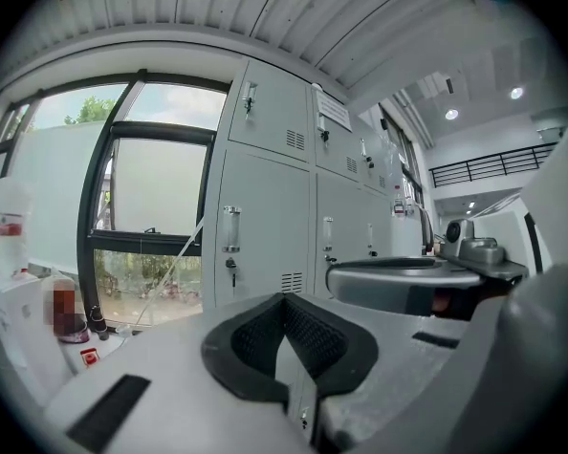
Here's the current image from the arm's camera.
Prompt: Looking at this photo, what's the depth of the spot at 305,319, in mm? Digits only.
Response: 81

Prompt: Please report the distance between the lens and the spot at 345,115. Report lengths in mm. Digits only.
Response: 584

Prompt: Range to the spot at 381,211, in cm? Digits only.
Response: 66.6

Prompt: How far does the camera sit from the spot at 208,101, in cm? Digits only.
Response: 98.3

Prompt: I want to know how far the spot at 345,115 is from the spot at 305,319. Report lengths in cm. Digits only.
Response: 85.3

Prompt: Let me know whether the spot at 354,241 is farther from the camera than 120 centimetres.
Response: nope

